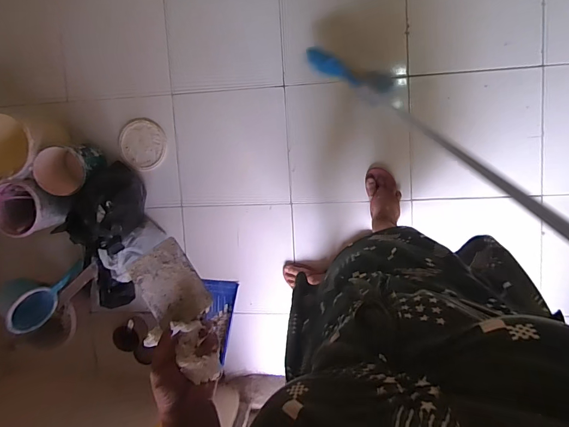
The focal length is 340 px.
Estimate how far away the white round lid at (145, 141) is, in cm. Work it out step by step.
Edge pixels: (142, 117), (143, 172)
Actual size ≈ 19.3 cm
Size in pixels = √((143 - 142)² + (172 - 117)²) = 55 px
Distance from the camera = focal length × actual size / size in pixels = 340 × 19.3 / 55 = 119.3 cm
